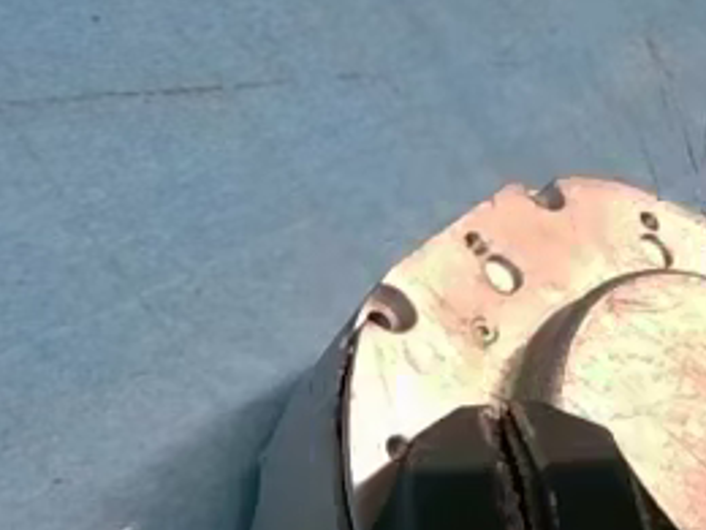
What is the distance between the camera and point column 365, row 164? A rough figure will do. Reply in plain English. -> Around 18cm.
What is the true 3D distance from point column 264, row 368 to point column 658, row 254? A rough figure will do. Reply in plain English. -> It comes to 6cm.
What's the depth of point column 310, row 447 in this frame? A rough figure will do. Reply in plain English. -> It's roughly 11cm from the lens.
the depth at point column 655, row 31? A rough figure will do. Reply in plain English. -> 25cm, roughly.
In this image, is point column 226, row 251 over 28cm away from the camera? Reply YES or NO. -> NO
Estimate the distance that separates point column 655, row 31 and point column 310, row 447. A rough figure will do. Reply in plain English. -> It comes to 17cm.
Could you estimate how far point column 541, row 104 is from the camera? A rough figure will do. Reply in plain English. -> Approximately 21cm.
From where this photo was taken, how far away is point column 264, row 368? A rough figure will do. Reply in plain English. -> Around 15cm.
